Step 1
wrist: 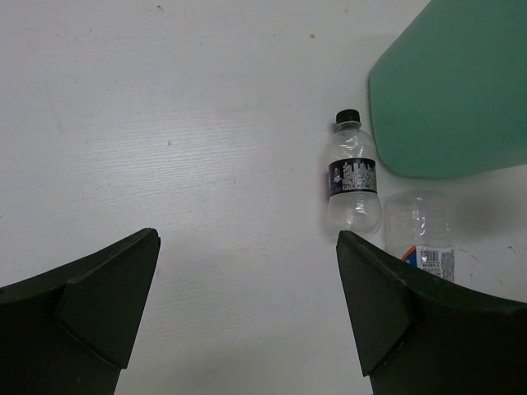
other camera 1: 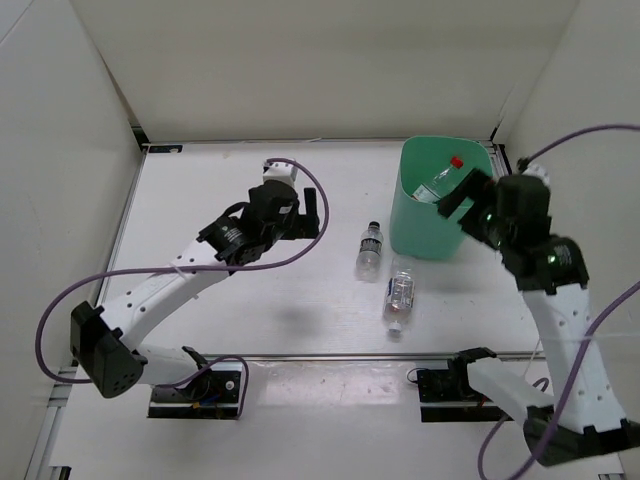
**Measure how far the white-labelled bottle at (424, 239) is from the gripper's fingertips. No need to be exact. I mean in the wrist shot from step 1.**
37 cm

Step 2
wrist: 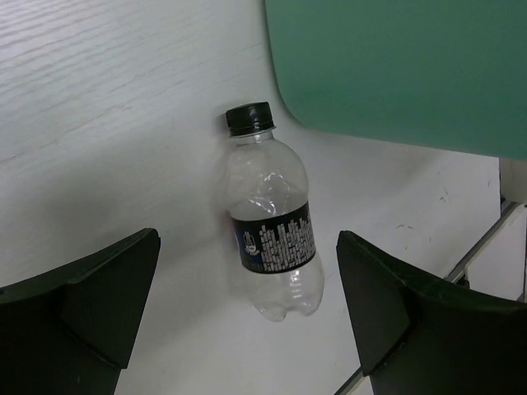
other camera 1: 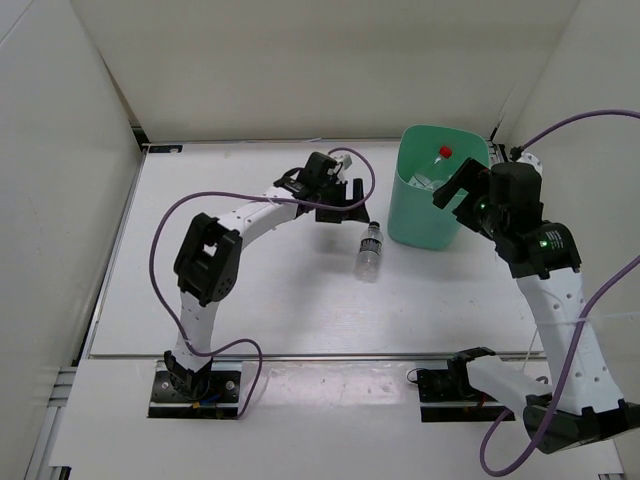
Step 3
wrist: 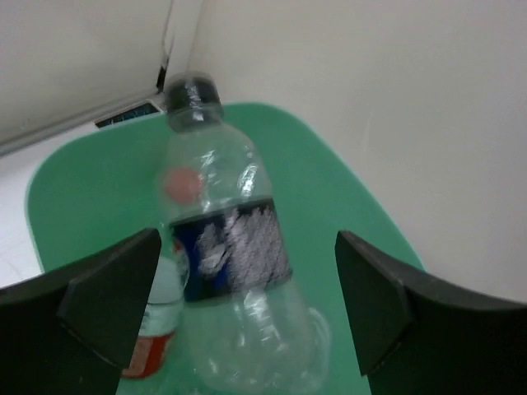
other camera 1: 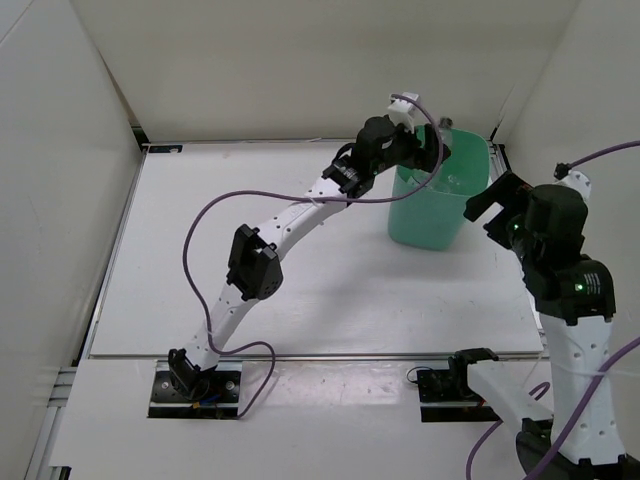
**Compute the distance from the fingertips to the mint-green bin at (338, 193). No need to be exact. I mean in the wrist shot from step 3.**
14 cm

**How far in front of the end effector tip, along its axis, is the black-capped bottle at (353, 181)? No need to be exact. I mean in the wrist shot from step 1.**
17 cm

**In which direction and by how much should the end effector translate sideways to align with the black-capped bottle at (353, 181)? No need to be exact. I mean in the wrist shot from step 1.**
Right: 11 cm

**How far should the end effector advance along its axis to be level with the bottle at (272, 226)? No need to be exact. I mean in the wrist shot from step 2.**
4 cm

